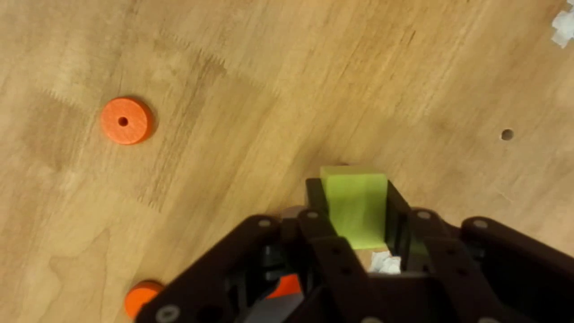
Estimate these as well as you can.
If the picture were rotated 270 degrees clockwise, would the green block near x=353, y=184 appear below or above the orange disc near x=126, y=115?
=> Above
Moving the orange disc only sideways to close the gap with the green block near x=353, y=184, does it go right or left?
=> Right
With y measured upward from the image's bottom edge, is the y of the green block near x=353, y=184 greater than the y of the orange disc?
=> No
